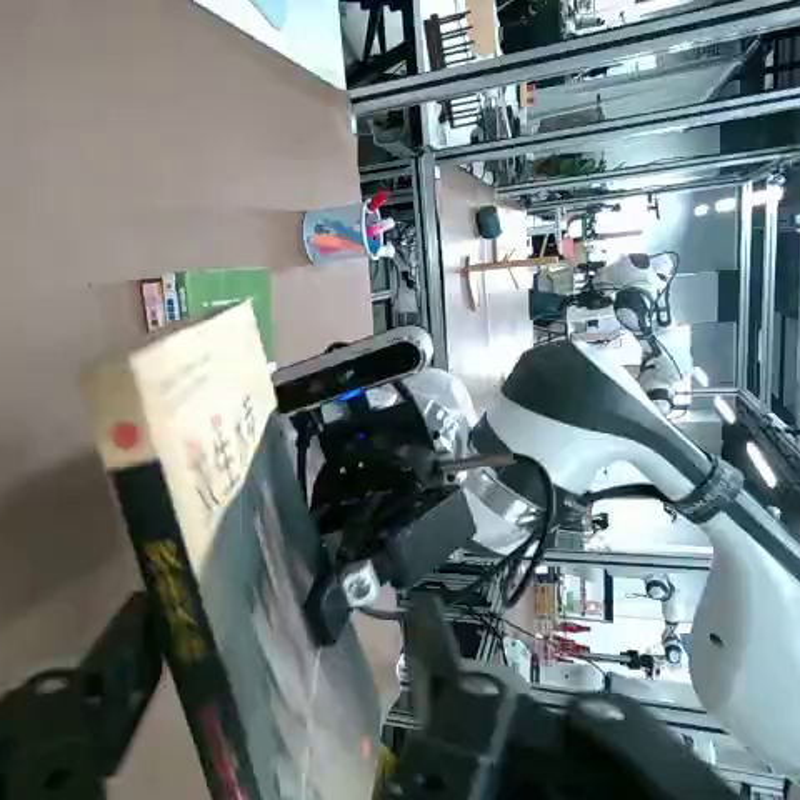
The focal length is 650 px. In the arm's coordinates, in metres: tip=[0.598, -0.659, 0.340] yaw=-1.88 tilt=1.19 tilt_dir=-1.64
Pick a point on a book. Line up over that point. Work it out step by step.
Book: pixel (239, 552)
Spot straight below the gripper: (257, 615)
Error right in the image ≈ -0.004 m
Error up in the image ≈ 0.016 m
Image right, in the arm's axes = (cos(yaw), sin(yaw)) = (cos(-1.88), sin(-1.88)) = (-0.304, -0.953)
Image up, in the arm's axes = (-sin(yaw), cos(yaw)) = (0.953, -0.304)
Move = error right · image right + error up · image up = -0.004 · (-0.304, -0.953) + 0.016 · (0.953, -0.304) = (0.016, -0.001) m
New position = tip + move = (0.598, -0.659) + (0.016, -0.001) = (0.614, -0.660) m
Length of the move = √(0.016² + (-0.001)²) = 0.016 m
Lined up before moving (within 0.02 m)? 0.016 < 0.02, so yes
